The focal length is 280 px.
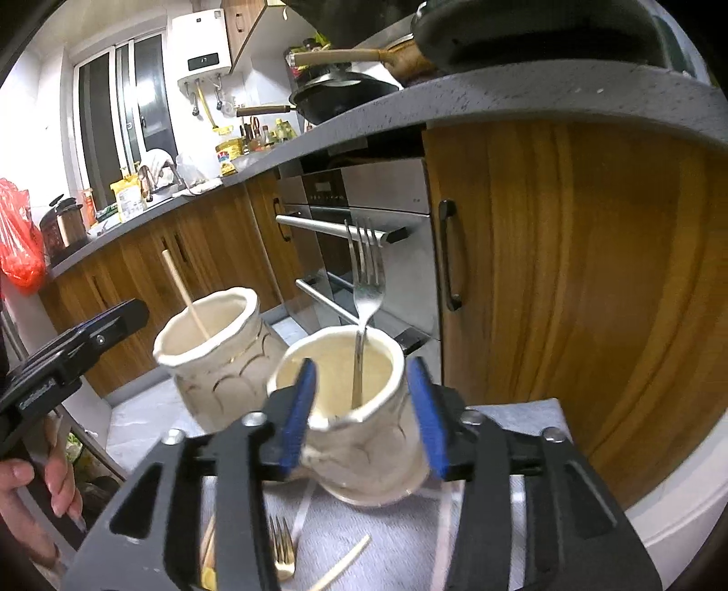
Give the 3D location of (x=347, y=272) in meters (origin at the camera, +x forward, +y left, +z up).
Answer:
(0.627, 0.030, 0.059)

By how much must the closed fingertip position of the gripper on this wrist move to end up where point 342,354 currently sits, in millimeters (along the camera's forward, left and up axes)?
(51, 13, 0)

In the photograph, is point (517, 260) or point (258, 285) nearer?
point (517, 260)

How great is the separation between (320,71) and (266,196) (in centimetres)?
82.4

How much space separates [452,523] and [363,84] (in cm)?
97.4

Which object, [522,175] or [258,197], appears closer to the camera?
[522,175]

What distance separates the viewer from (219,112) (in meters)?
1.280

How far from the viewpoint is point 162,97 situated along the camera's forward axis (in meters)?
1.127

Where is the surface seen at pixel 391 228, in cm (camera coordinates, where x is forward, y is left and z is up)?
(42.2, -4.7, 10.8)

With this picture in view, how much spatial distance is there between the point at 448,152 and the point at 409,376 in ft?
0.861

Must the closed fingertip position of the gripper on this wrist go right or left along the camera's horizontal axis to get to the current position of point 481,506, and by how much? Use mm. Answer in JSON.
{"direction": "right", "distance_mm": 25}

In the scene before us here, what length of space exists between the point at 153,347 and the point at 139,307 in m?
1.283

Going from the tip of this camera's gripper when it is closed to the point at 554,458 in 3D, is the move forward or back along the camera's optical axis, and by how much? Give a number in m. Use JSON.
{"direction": "back", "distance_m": 0.074}

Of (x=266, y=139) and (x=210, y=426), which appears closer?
(x=210, y=426)

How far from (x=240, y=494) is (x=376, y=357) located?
0.129m

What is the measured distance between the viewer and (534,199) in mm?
216

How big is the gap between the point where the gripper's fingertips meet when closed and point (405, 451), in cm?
6.2

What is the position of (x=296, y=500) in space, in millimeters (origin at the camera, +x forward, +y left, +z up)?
(184, 54, -169)

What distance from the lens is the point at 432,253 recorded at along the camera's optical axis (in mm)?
374

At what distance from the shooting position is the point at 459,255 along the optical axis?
13.17 inches

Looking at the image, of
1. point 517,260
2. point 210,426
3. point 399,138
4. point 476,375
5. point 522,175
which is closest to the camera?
point 210,426

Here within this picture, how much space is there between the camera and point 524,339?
0.295 m

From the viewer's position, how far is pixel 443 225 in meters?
0.310

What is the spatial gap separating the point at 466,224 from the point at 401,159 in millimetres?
126

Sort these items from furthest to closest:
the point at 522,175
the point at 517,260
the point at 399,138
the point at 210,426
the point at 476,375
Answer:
the point at 476,375
the point at 399,138
the point at 517,260
the point at 522,175
the point at 210,426

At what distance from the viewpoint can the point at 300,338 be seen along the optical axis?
1.272 m

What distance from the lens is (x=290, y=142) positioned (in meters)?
0.510
